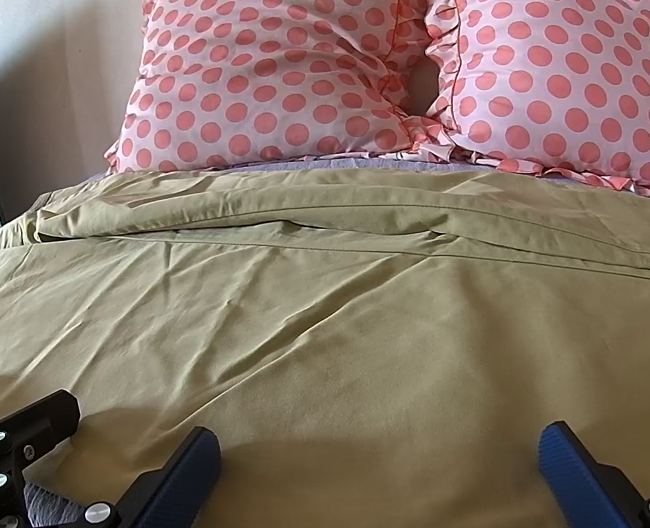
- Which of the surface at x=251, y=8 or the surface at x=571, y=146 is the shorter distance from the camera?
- the surface at x=571, y=146
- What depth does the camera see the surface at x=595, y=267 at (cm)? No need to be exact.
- 19 cm
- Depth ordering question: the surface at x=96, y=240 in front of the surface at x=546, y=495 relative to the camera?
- nope
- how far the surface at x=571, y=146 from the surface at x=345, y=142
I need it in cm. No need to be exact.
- 26 cm
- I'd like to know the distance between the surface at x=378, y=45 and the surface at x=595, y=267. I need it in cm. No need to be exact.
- 44 cm
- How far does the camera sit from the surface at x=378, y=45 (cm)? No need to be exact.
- 48 cm
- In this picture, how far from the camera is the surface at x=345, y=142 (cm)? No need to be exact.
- 44 cm
